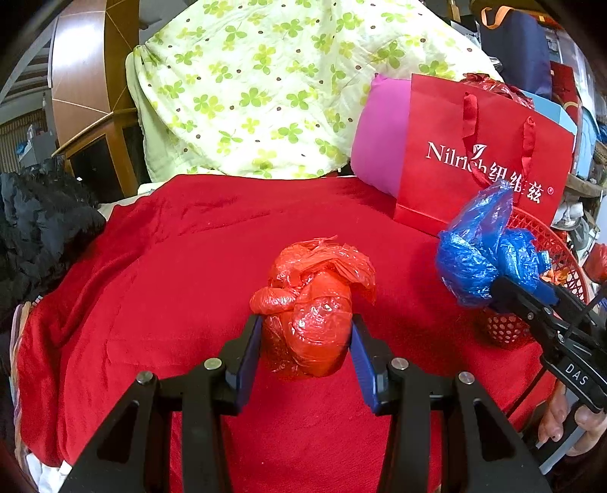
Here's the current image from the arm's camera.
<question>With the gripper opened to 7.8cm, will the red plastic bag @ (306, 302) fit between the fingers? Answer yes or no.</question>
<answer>yes</answer>
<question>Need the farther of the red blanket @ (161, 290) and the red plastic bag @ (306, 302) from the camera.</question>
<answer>the red blanket</answer>
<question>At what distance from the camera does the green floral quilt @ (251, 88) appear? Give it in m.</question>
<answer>approx. 0.760m</answer>
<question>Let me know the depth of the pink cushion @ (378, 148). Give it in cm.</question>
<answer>approx. 55.9cm</answer>
